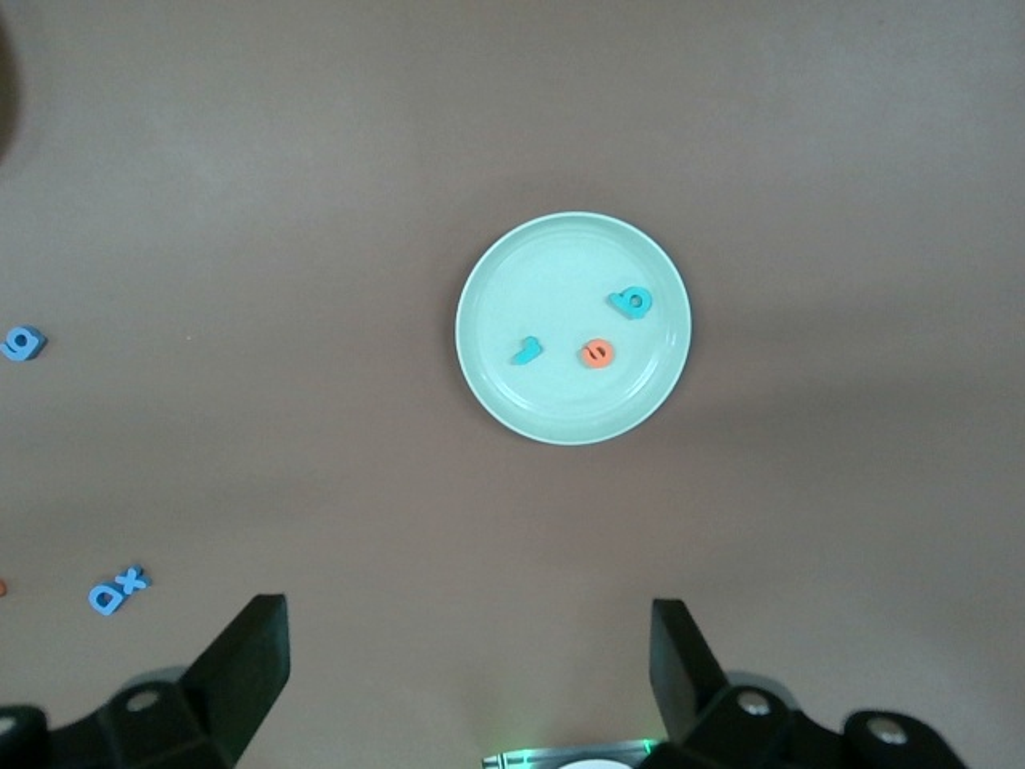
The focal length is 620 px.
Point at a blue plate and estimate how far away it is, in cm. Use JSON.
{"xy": [546, 292], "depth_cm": 53.5}
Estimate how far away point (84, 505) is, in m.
0.590
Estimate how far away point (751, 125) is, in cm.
50.1
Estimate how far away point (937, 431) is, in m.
0.570
